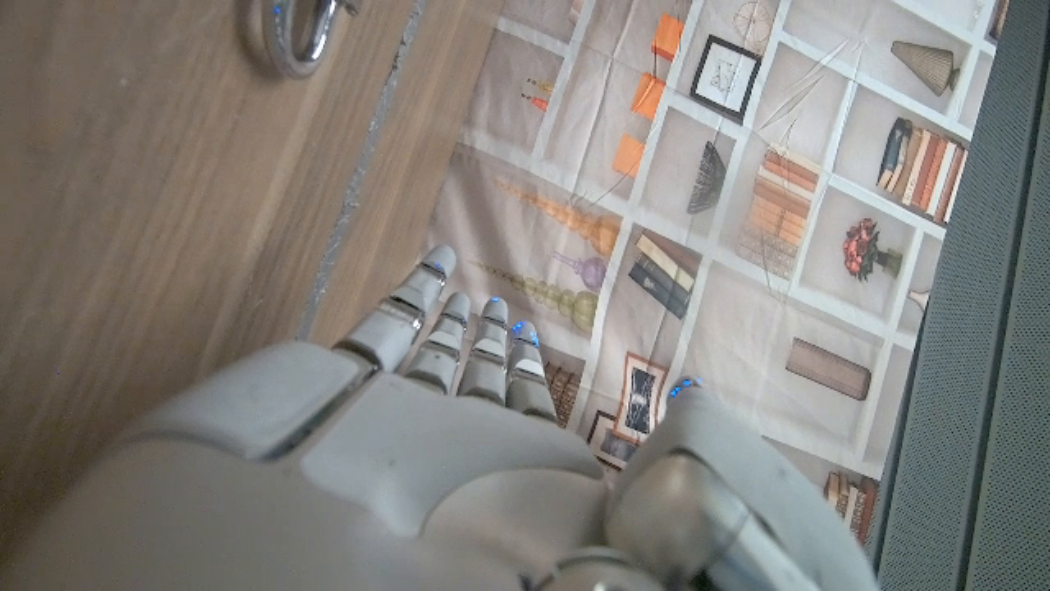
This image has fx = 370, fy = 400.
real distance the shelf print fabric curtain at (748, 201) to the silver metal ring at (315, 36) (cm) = 62
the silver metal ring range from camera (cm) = 16
